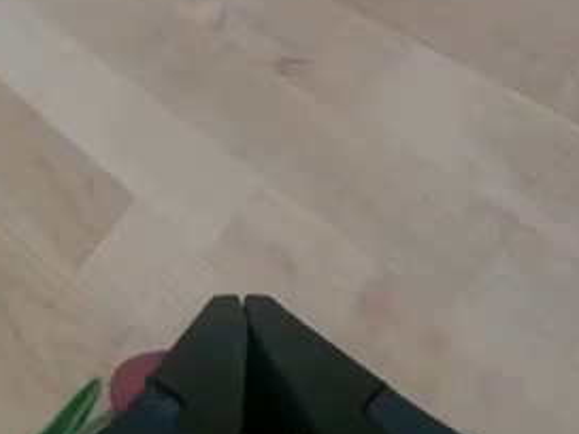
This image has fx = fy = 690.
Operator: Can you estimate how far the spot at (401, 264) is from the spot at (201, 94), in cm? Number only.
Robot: 13.6
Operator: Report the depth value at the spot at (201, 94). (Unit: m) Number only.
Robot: 0.357
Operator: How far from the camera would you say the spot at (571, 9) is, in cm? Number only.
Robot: 31.9
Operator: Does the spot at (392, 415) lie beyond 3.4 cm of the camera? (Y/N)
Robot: Y
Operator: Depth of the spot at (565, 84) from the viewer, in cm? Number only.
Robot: 30.9
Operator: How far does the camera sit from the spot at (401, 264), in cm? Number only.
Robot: 30.2
